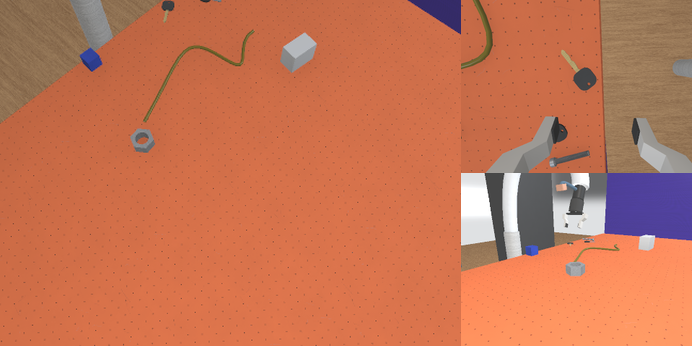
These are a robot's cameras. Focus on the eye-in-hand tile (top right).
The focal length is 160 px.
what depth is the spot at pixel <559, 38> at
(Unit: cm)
20.9 cm

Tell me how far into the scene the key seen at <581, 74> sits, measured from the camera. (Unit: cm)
20.8 cm

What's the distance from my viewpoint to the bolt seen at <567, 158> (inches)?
8.8 in

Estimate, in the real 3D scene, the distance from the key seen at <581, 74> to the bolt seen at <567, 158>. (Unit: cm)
11.8 cm

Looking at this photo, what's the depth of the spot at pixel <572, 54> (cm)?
20.9 cm

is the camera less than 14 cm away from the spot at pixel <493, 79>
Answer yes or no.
no

